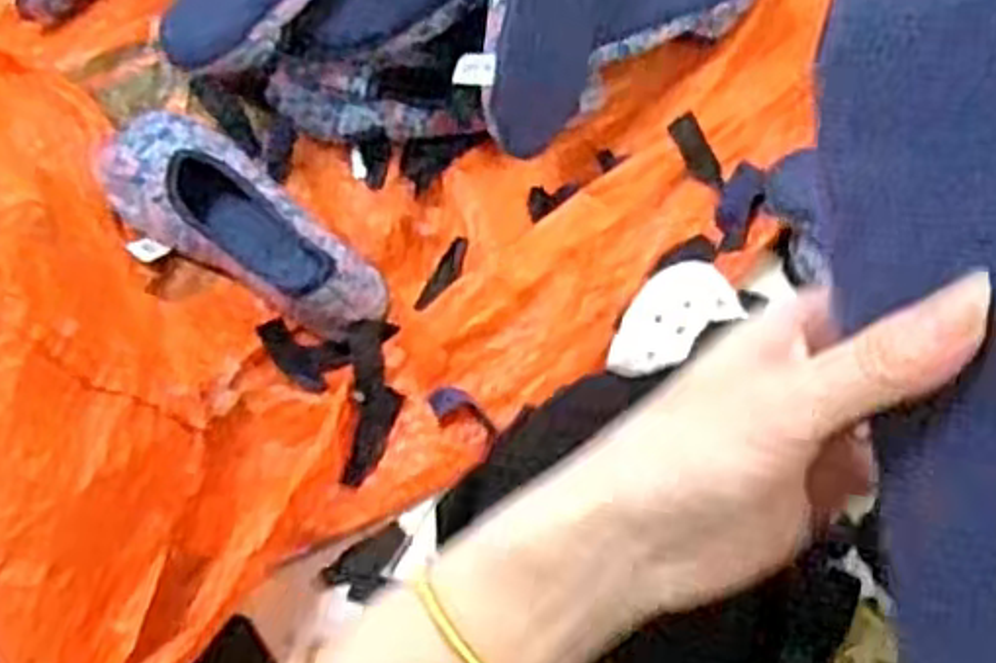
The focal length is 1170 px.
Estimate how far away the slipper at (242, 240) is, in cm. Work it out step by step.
Edge pixels: (103, 147), (388, 306)
True size across the line of sight ≈ 24.7 cm
Size in the image = √((388 - 103)² + (306 - 147)²) = 326 px
Depth = focal length · true size / size in the image = 1170 · 24.7 / 326 = 88.6 cm
